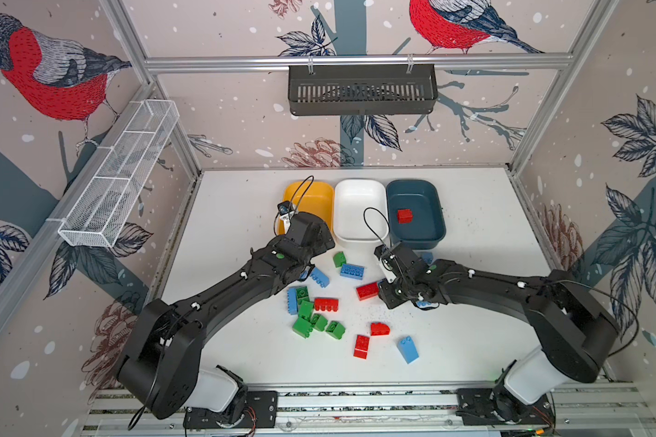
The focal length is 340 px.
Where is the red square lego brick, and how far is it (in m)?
(405, 215), 1.063 m
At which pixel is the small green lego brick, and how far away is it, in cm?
(339, 258), 97.3 cm
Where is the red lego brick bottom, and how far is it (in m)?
(361, 350), 0.822 m
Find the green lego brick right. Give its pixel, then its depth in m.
(334, 328), 0.843 m
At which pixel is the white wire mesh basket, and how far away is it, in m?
(113, 194), 0.753 m
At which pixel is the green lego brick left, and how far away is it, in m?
(303, 328), 0.849 m
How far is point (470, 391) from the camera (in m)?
0.761
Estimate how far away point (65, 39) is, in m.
0.709
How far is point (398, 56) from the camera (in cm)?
95.2
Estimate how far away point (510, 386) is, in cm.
63.3
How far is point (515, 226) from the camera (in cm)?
108.2
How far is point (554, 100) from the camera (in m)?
1.016
